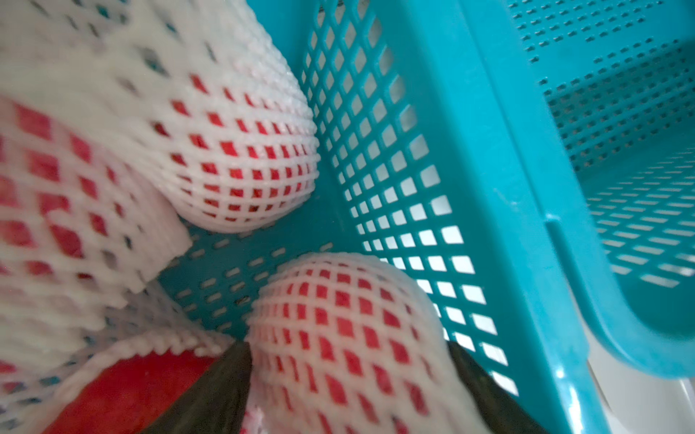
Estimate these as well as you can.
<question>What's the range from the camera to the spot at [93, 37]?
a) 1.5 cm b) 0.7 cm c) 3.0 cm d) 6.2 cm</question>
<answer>d) 6.2 cm</answer>
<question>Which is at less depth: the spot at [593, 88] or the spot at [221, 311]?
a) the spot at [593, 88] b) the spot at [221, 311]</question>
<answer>b) the spot at [221, 311]</answer>
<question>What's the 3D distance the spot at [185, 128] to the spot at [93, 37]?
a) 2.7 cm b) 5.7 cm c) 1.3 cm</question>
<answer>a) 2.7 cm</answer>
